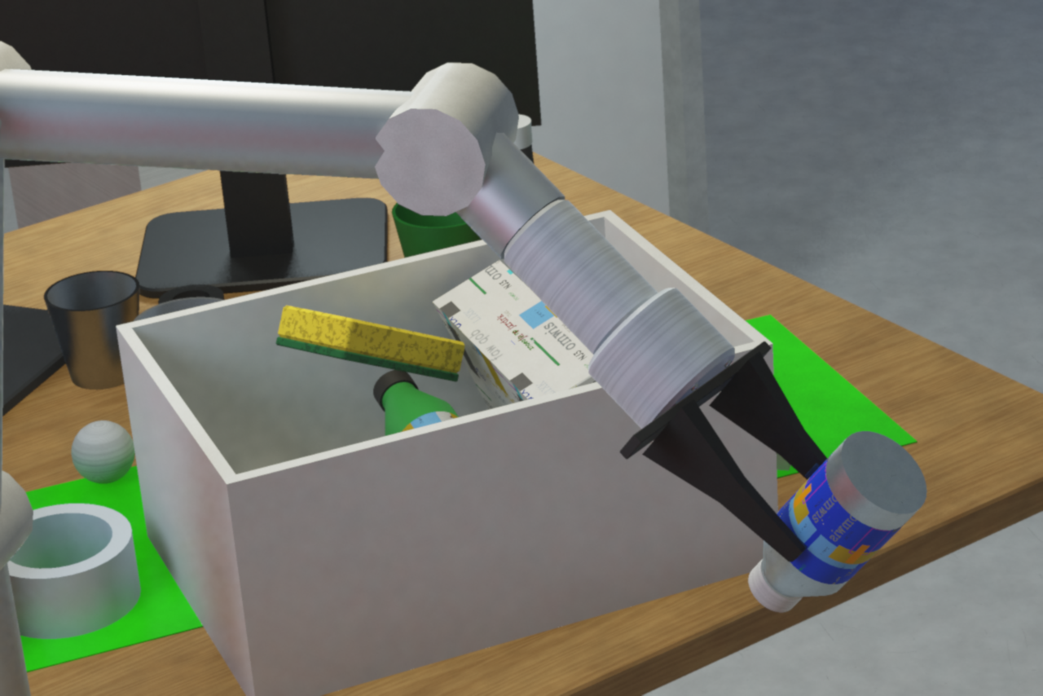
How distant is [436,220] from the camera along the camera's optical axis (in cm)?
233.5

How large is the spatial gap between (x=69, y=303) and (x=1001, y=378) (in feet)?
2.463

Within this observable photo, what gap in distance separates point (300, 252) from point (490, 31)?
25.8 cm

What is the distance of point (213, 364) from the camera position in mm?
1939

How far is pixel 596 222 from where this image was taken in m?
2.018

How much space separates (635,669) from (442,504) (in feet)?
0.560

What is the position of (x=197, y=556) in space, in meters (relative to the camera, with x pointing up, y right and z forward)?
(-0.139, -0.217, 1.827)

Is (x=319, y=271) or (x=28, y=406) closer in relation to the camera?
(x=28, y=406)

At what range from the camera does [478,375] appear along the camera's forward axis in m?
1.966

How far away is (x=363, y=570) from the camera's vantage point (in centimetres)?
175.3

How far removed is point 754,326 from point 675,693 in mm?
1247

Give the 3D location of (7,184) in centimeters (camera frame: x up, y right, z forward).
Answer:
(30.2, -95.1, 505.0)

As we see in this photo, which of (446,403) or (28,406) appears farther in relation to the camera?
(28,406)

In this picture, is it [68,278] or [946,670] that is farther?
[946,670]

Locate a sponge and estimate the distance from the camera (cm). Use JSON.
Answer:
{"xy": [370, 343], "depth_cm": 184.2}

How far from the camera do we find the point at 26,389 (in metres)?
2.197

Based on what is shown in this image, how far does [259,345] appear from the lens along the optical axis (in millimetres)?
1947

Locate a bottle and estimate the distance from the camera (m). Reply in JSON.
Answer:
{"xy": [841, 519], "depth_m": 1.414}

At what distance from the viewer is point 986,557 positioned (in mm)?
3627
